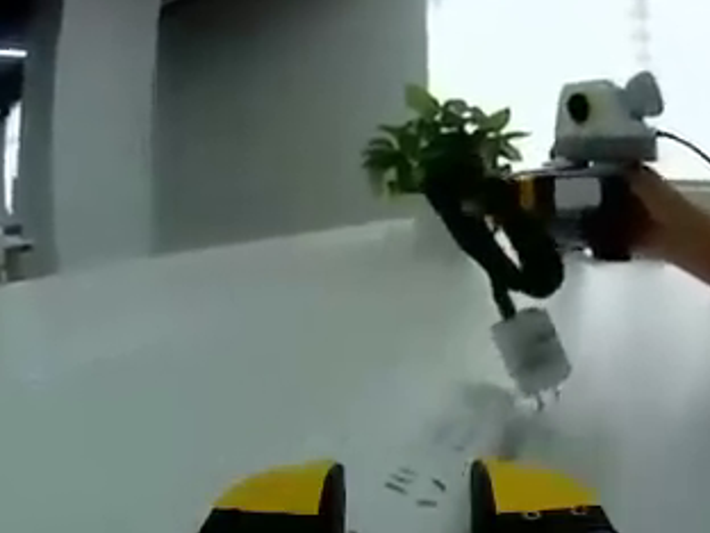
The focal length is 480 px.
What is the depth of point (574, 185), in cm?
30.8
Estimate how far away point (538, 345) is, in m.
0.28
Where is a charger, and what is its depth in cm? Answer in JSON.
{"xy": [531, 354], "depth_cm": 28.4}
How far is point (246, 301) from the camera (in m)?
0.61
